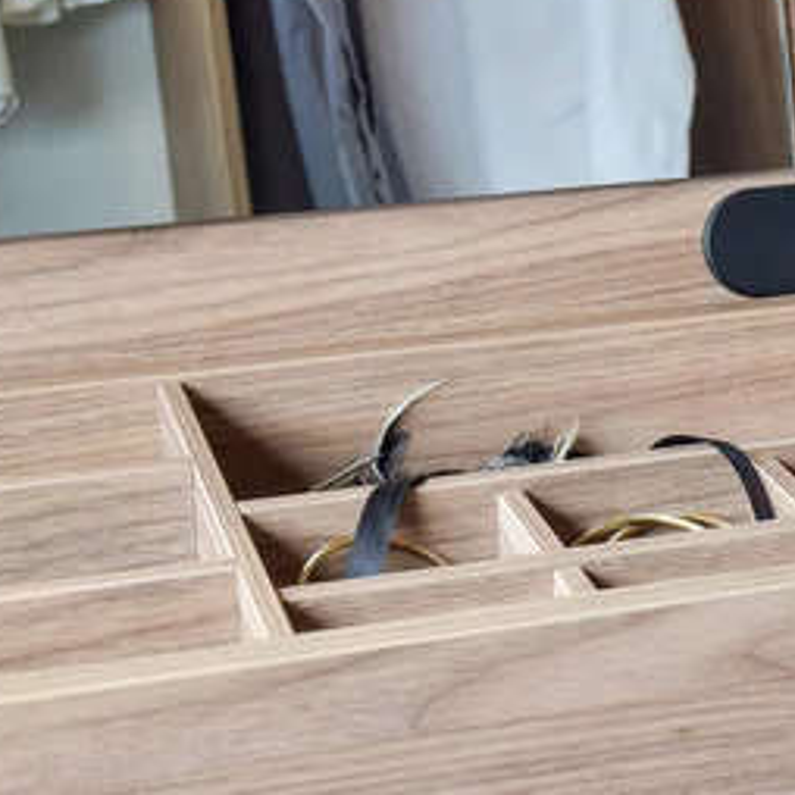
Work out how long the gold bangle bracelet at (345,549) is.

~6 centimetres

